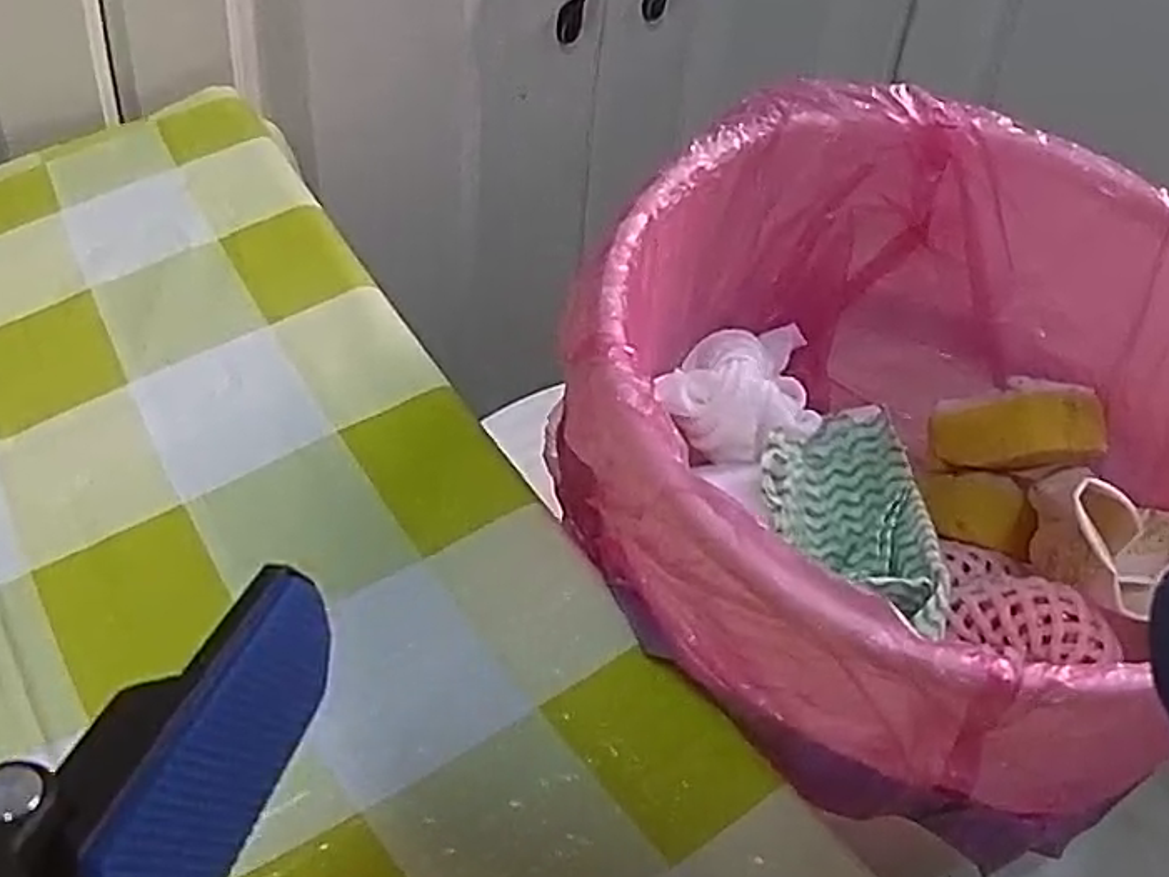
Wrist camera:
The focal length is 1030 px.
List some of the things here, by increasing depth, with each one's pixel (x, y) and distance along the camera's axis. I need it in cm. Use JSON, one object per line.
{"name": "white crumpled tissue", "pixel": [729, 392], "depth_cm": 35.1}
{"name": "green patterned cloth", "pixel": [844, 494], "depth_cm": 37.0}
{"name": "yellow sponge", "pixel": [1024, 425], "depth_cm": 38.1}
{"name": "yellow sponge", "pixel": [993, 511], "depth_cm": 39.4}

